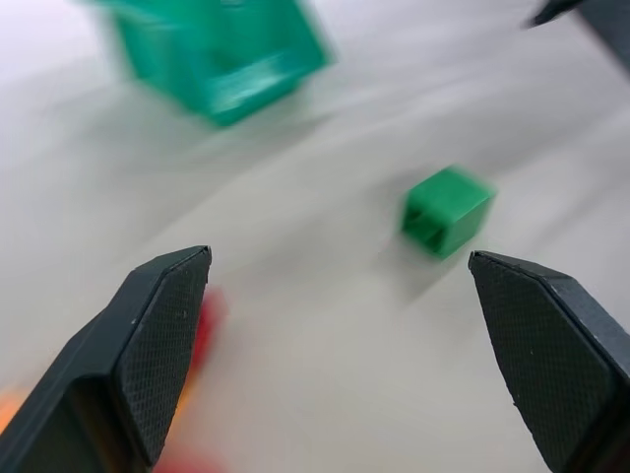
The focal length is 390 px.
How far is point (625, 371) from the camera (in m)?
0.057
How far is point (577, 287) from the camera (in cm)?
7.3
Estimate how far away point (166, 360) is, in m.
0.071
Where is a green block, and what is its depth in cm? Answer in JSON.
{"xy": [447, 206], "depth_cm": 20.2}
